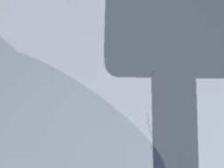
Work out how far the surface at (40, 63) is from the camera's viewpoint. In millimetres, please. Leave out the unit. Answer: 181
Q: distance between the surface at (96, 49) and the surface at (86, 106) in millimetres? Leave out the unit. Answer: 24
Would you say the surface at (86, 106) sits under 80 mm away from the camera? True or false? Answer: False.
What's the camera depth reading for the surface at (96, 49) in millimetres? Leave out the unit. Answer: 176
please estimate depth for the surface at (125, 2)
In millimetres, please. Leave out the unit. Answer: 178
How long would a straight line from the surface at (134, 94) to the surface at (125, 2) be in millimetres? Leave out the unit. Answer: 40
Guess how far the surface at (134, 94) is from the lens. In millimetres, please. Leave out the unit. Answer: 166
